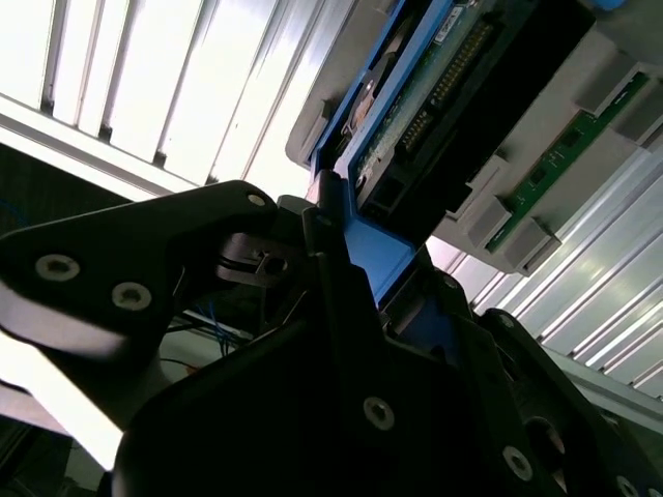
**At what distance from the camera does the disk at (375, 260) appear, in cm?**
13.3 centimetres

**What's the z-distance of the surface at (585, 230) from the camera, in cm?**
31.2 centimetres

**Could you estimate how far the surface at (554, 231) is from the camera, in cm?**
30.6 centimetres

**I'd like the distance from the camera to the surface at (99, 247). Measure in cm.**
7.4 centimetres

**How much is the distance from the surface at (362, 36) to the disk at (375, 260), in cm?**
17.0 centimetres

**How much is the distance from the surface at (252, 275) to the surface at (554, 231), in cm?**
27.4 centimetres

